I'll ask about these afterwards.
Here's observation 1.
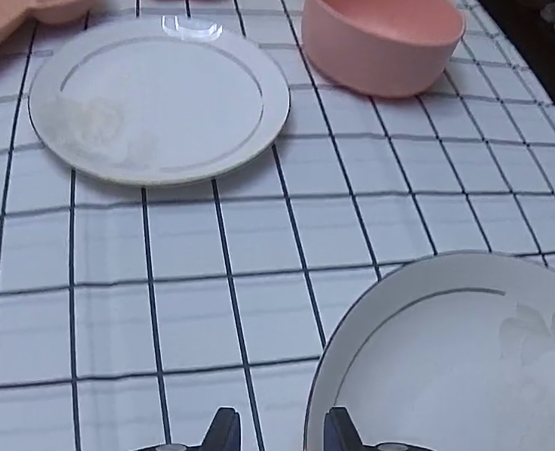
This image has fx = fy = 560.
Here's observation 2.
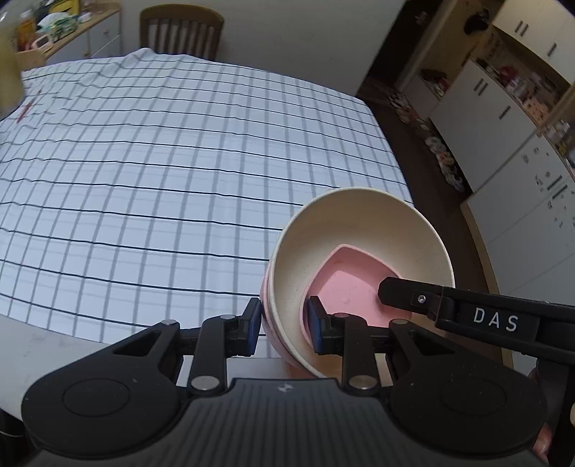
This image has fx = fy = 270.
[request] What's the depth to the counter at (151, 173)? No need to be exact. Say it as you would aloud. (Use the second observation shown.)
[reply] Thirty-six centimetres
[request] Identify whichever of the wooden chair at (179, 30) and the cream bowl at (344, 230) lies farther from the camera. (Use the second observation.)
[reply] The wooden chair
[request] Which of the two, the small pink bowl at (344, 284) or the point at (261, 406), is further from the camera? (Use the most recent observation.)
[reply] The small pink bowl at (344, 284)
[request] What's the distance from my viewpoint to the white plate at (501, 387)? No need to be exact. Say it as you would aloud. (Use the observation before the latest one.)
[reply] Twenty-six centimetres
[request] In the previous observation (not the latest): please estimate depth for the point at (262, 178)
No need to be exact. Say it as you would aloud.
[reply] Thirty-two centimetres
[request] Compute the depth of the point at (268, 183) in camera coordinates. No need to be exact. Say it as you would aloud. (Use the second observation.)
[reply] Forty-one centimetres
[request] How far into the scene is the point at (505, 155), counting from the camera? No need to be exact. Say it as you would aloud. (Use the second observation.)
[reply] One hundred forty-two centimetres
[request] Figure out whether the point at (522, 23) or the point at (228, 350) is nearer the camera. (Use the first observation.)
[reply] The point at (228, 350)
